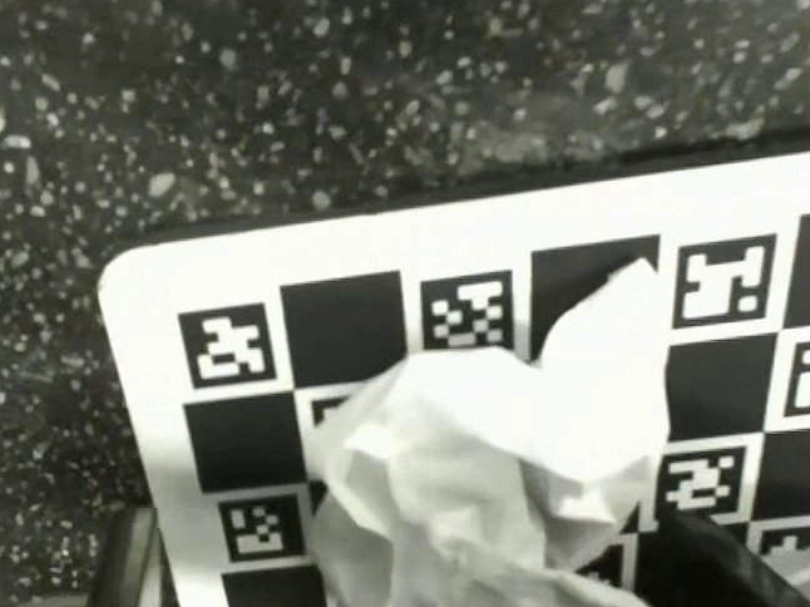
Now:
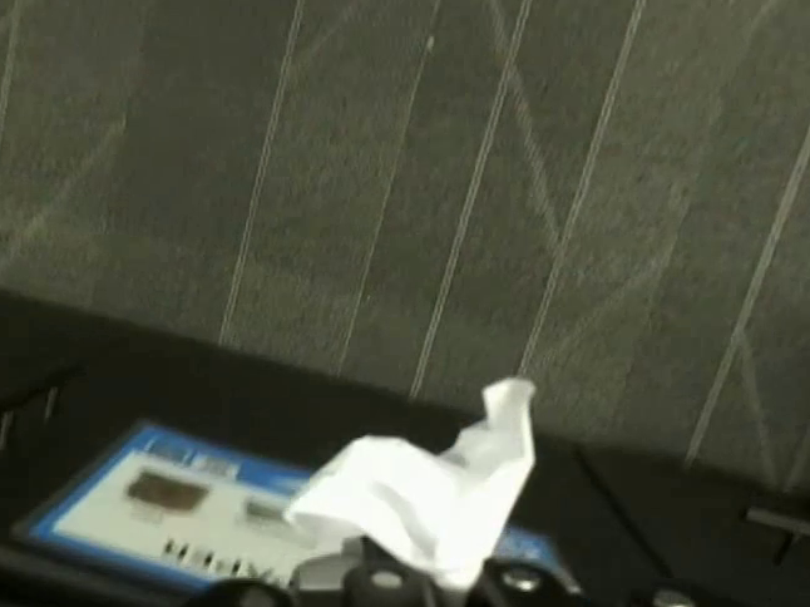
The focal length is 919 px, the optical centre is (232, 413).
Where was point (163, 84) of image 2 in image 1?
out of view
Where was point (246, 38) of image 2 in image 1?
out of view
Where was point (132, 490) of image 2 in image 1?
out of view
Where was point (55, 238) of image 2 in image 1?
out of view
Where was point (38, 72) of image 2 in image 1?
out of view
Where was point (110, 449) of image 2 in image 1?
out of view
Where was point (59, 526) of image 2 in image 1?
out of view
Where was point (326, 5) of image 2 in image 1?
out of view
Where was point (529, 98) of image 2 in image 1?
out of view
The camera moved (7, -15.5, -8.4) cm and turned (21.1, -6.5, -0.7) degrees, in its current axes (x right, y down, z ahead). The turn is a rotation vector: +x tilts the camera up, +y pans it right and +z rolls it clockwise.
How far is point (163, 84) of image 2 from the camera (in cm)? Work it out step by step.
Same point in image 1: out of view, so can't triangulate
Depth by eye: about 102.5 cm
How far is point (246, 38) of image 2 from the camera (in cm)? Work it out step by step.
Same point in image 1: out of view, so can't triangulate
Depth by eye: about 100.0 cm
